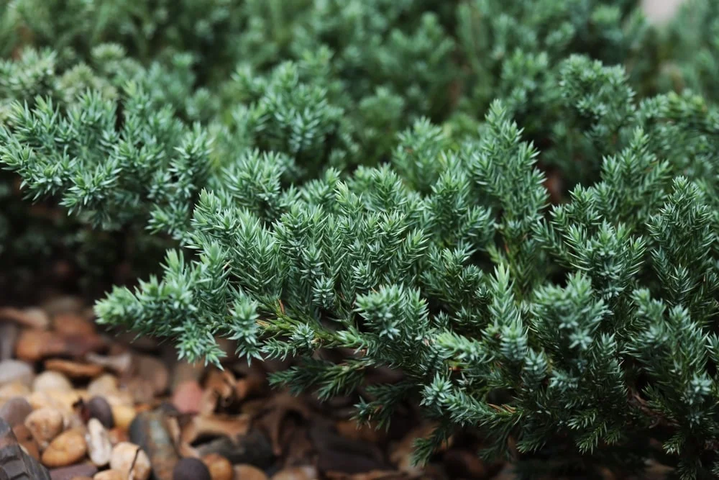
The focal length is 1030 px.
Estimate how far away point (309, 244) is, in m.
0.444
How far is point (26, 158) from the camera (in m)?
0.456
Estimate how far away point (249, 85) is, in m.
0.534
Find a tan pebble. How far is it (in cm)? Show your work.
Pixel: (73, 368)
Edges: (44, 363), (101, 373)
Size in the image = √((101 − 44)² + (373 − 363)²) = 58 px
Real size ≈ 3.0 cm
Distance from the camera = focal length × real size / size in the image = 1030 × 3.0 / 58 = 53.3 cm
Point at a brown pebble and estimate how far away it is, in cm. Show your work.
Pixel: (55, 345)
Edges: (15, 346), (105, 344)
Size in the image = √((105 − 15)² + (346 − 344)²) = 90 px
Real size ≈ 4.8 cm
Distance from the camera = focal length × real size / size in the image = 1030 × 4.8 / 90 = 54.9 cm
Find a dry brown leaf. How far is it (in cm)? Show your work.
Pixel: (215, 427)
Edges: (182, 431), (249, 422)
Size in the image = √((249 − 182)² + (431 − 422)²) = 68 px
Real size ≈ 3.5 cm
Distance from the camera = focal length × real size / size in the image = 1030 × 3.5 / 68 = 53.0 cm
